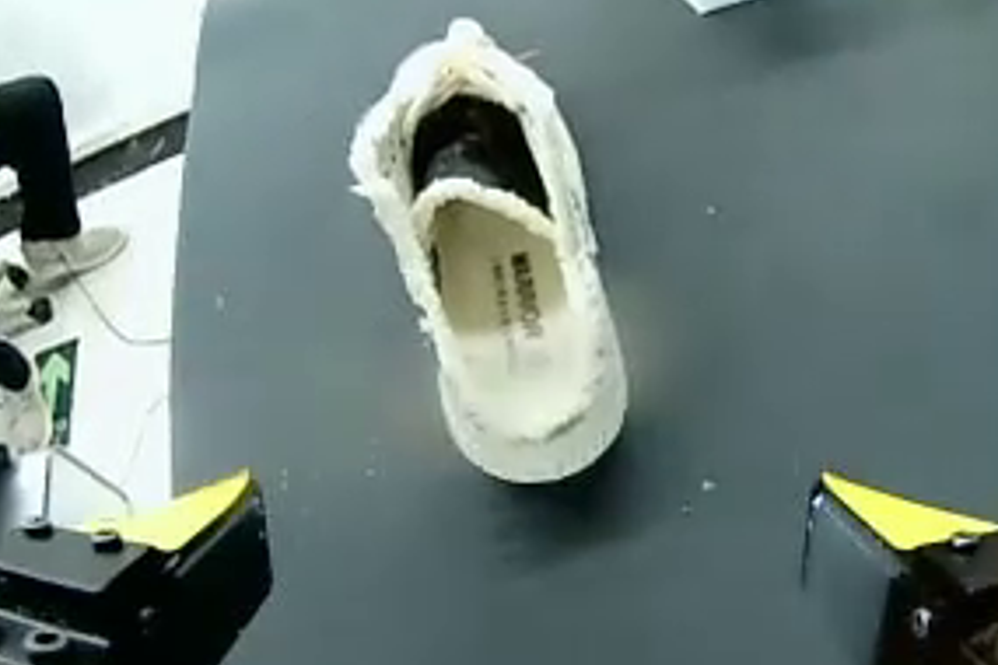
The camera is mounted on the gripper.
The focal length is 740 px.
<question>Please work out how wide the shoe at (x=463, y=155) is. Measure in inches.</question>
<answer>~3.1 inches.</answer>
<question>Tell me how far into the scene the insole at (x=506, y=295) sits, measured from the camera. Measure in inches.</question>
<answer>~12.8 inches.</answer>
